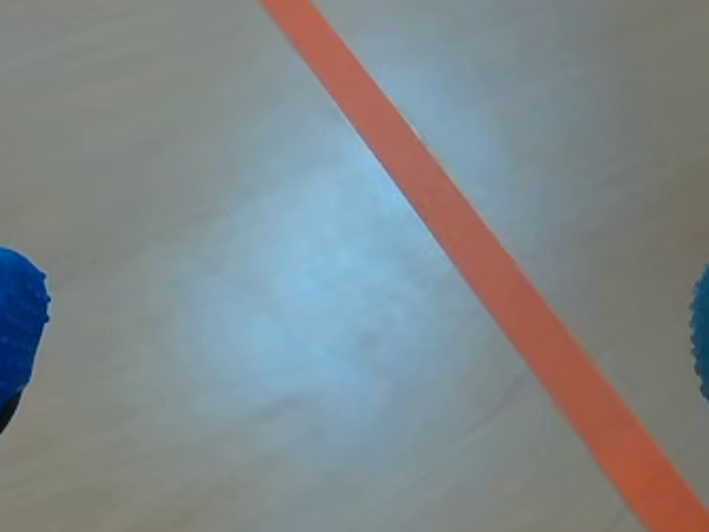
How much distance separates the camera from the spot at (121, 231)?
289 millimetres
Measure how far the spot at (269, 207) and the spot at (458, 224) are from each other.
68 millimetres
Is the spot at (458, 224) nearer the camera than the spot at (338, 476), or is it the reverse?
The spot at (338, 476)
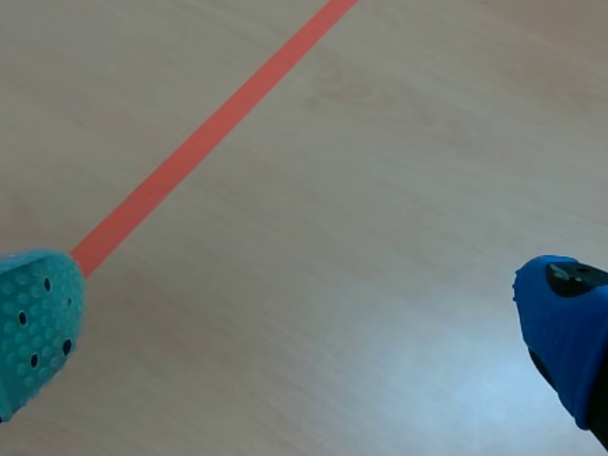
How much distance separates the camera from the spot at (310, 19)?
476 millimetres
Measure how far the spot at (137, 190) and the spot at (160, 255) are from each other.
55 millimetres
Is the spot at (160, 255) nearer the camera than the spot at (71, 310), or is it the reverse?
The spot at (71, 310)
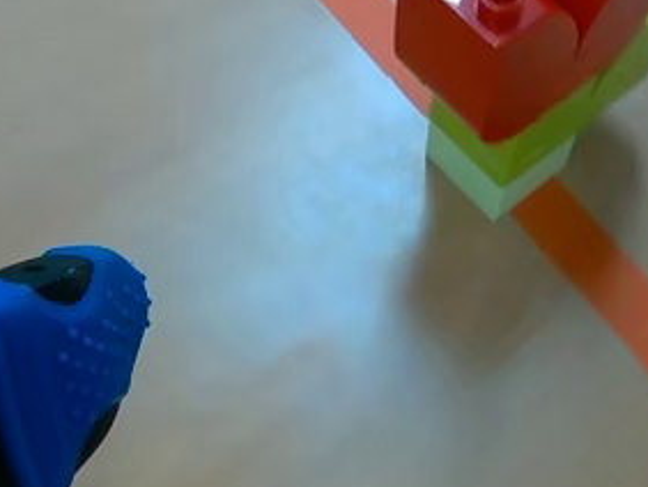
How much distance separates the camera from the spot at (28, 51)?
296 millimetres
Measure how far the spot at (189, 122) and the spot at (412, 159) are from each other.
69 millimetres
